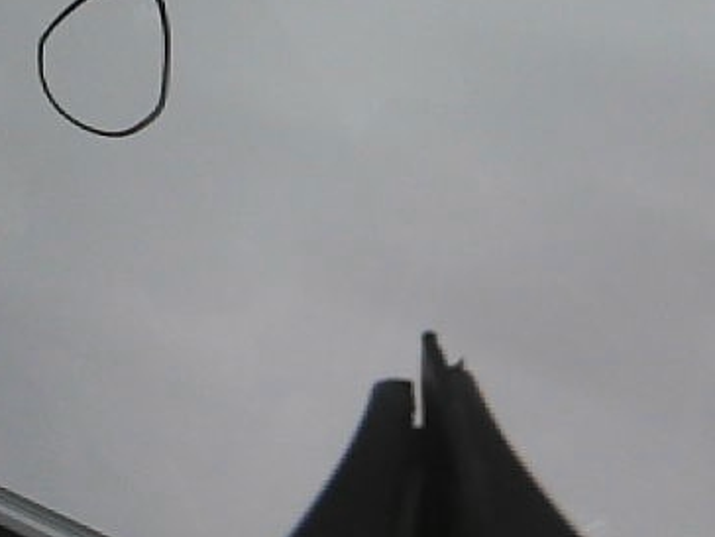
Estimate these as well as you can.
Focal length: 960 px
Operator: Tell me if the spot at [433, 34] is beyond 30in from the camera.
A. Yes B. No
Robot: B.
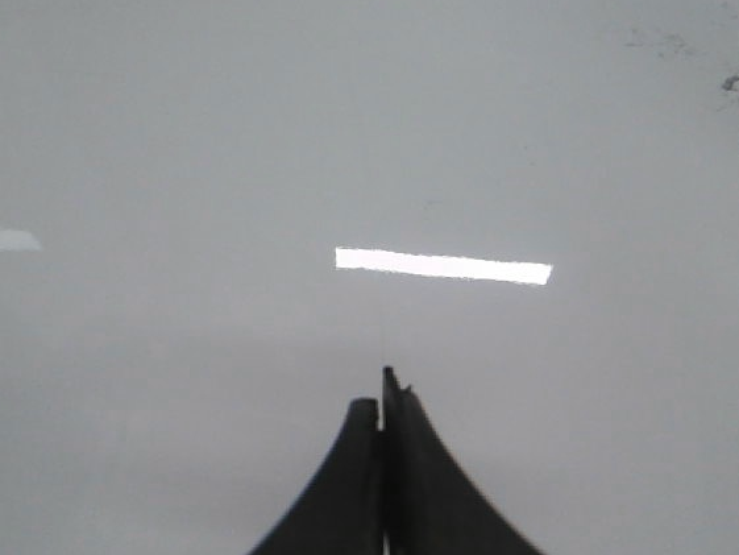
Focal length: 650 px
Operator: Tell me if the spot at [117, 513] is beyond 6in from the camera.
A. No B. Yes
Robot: B.
